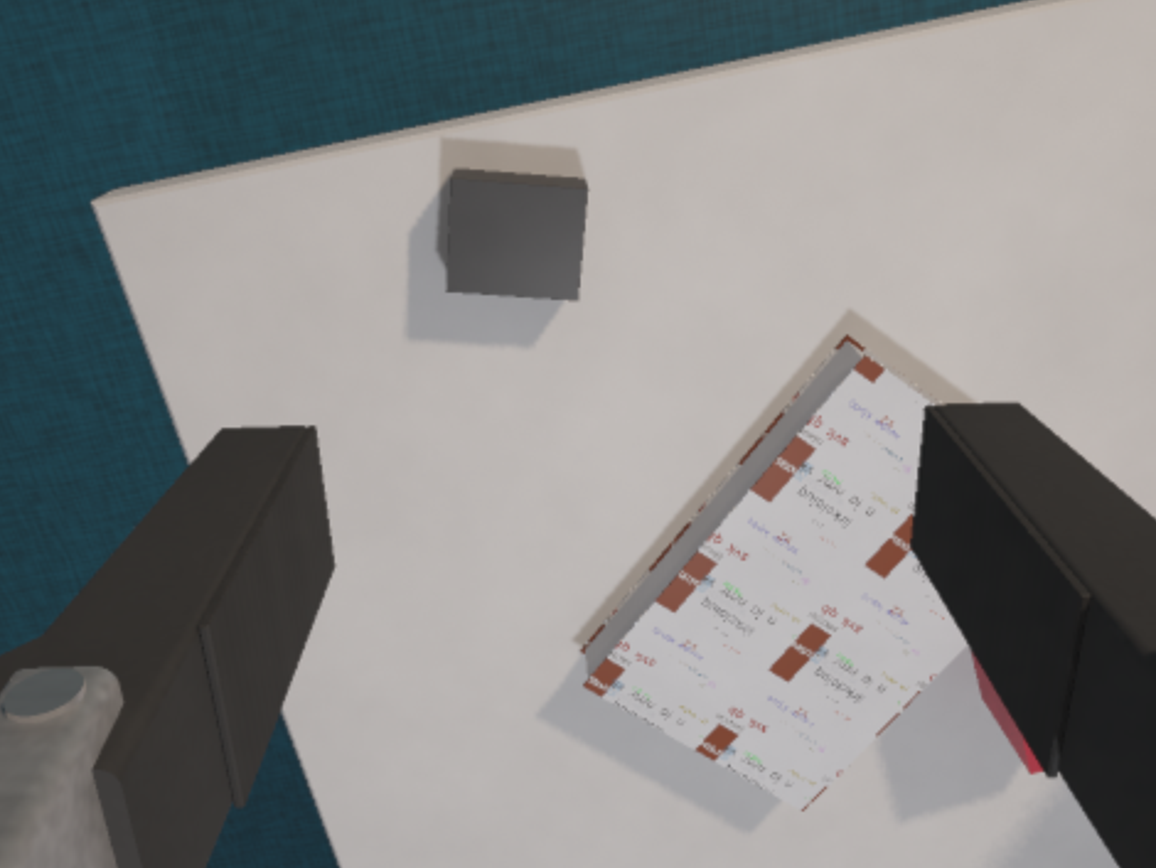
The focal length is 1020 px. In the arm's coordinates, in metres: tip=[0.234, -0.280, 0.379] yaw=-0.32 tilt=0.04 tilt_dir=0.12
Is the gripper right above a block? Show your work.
Block: at (515, 234)
Spot straight below the gripper: (554, 131)
Gap right in the picture ~ -0.016 m
Gap up in the picture ~ -0.034 m
Picture right, in the arm's axes = (cos(yaw), sin(yaw)) = (cos(-0.32), sin(-0.32)) = (0.949, -0.315)
Picture up, in the arm's axes = (-sin(yaw), cos(yaw)) = (0.315, 0.949)
Move = gap right * picture right + gap up * picture up = -0.016 * (0.949, -0.315) + (-0.034) * (0.315, 0.949) = (-0.026, -0.027) m
Goal = tip + move = (0.234, -0.280) + (-0.026, -0.027) = (0.208, -0.307) m
Length of the move = sqrt((-0.026)**2 + (-0.027)**2) = 0.037 m
Lined up (within 0.02 m)? 0.037 >= 0.02, so no
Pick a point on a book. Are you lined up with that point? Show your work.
Book: at (790, 593)
Spot straight below the gripper: (554, 131)
Gap right in the picture ~ 0.091 m
Gap up in the picture ~ -0.190 m
Picture right, in the arm's axes = (cos(yaw), sin(yaw)) = (cos(-0.32), sin(-0.32)) = (0.949, -0.315)
Picture up, in the arm's axes = (-sin(yaw), cos(yaw)) = (0.315, 0.949)
Move = gap right * picture right + gap up * picture up = 0.091 * (0.949, -0.315) + (-0.190) * (0.315, 0.949) = (0.027, -0.209) m
Goal = tip + move = (0.234, -0.280) + (0.027, -0.209) = (0.261, -0.489) m
Length of the move = sqrt(0.027**2 + (-0.209)**2) = 0.211 m
Lined up (within 0.02 m)? 0.211 >= 0.02, so no
